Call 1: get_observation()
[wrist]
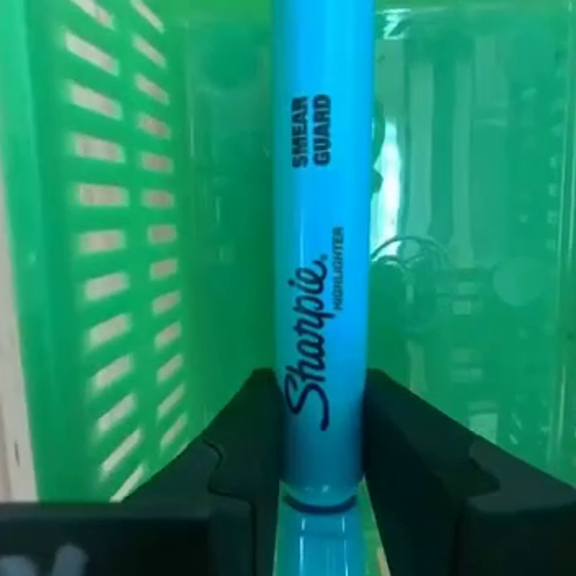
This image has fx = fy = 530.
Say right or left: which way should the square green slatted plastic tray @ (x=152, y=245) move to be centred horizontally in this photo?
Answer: right
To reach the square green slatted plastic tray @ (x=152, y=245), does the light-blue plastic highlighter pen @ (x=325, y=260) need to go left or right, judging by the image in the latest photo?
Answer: left
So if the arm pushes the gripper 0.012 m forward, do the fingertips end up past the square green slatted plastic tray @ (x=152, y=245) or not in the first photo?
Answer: nope
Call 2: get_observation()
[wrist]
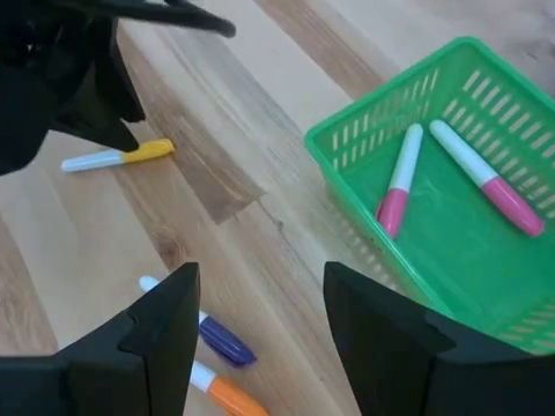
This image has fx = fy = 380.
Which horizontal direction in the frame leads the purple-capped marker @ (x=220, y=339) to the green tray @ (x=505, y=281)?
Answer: right
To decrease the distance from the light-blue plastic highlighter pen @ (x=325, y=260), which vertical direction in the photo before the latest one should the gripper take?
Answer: up
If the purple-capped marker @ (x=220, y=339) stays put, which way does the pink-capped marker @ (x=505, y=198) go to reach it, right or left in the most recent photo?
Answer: left
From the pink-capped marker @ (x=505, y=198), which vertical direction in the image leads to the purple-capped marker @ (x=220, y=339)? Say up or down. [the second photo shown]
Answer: down
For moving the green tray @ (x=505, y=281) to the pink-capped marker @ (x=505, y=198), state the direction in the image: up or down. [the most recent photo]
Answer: up
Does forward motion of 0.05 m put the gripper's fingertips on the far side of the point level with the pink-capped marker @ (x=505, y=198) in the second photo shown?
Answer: nope
